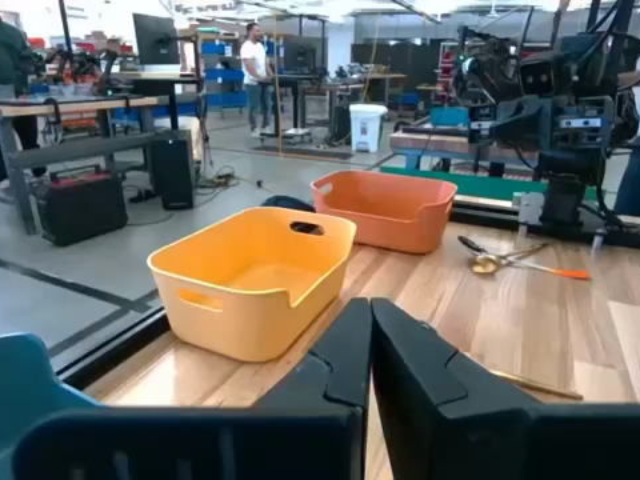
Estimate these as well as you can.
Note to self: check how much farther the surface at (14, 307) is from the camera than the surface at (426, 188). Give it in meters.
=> The gap is 1.47 meters.
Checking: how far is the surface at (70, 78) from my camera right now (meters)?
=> That's 3.61 meters.
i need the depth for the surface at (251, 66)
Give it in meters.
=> It's about 5.16 meters away.
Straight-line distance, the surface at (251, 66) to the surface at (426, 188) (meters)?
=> The distance is about 4.99 meters.
